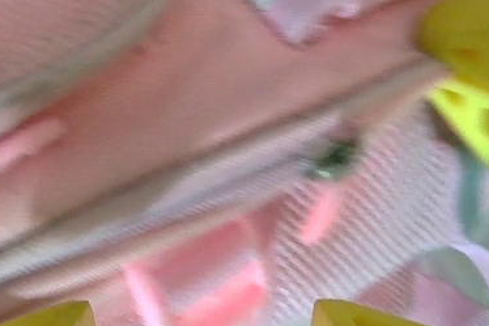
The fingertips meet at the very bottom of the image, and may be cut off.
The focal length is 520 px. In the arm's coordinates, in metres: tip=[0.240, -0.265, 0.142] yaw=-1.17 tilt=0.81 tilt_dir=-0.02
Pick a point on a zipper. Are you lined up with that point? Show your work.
Zipper: at (335, 160)
Spot straight below the gripper: (150, 311)
Error right in the picture ≈ 0.035 m
Error up in the picture ≈ 0.034 m
Picture right, in the arm's axes = (cos(yaw), sin(yaw)) = (cos(-1.17), sin(-1.17)) = (0.390, -0.921)
Picture up, in the arm's axes = (-sin(yaw), cos(yaw)) = (0.921, 0.390)
Move = error right × picture right + error up × picture up = 0.035 × (0.390, -0.921) + 0.034 × (0.921, 0.390) = (0.045, -0.019) m
Target = tip + move = (0.240, -0.265) + (0.045, -0.019) = (0.285, -0.284) m
Distance to move = √(0.045² + (-0.019)²) = 0.049 m
Lined up (within 0.02 m)? 0.049 ≥ 0.02, so no
